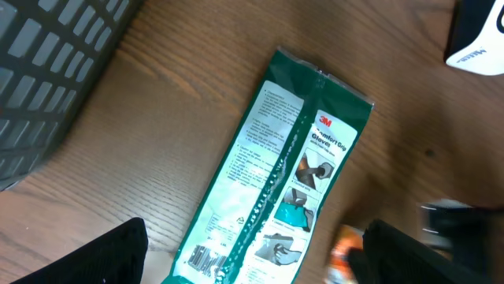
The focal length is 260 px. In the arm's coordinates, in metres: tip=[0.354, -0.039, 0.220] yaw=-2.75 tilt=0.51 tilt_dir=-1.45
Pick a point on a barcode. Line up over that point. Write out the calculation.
Barcode: pixel (207, 261)
Spot straight below the gripper: (227, 178)
Gap right in the image ~ -0.021 m
Gap up in the image ~ -0.092 m
Image right, in the arm's axes = (cos(yaw), sin(yaw)) = (cos(-2.75), sin(-2.75)) = (-0.924, -0.382)
Image up, in the arm's axes = (-sin(yaw), cos(yaw)) = (0.382, -0.924)
Move = gap right * image right + gap up * image up = -0.021 * (-0.924, -0.382) + (-0.092) * (0.382, -0.924) = (-0.016, 0.093) m
Target = tip + move = (0.354, -0.039) + (-0.016, 0.093) = (0.338, 0.054) m
Distance to move = sqrt((-0.016)**2 + 0.093**2) = 0.094 m
Lined up to begin with (within 0.02 m)? 0.094 >= 0.02, so no
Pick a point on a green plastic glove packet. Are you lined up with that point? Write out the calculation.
Green plastic glove packet: pixel (244, 247)
Spot straight below the gripper: (227, 178)
Gap right in the image ~ 0.019 m
Gap up in the image ~ -0.076 m
Image right, in the arm's axes = (cos(yaw), sin(yaw)) = (cos(-2.75), sin(-2.75)) = (-0.924, -0.382)
Image up, in the arm's axes = (-sin(yaw), cos(yaw)) = (0.382, -0.924)
Move = gap right * image right + gap up * image up = 0.019 * (-0.924, -0.382) + (-0.076) * (0.382, -0.924) = (-0.047, 0.063) m
Target = tip + move = (0.354, -0.039) + (-0.047, 0.063) = (0.307, 0.024) m
Distance to move = sqrt((-0.047)**2 + 0.063**2) = 0.079 m
Lined up (within 0.02 m)? 0.079 >= 0.02, so no
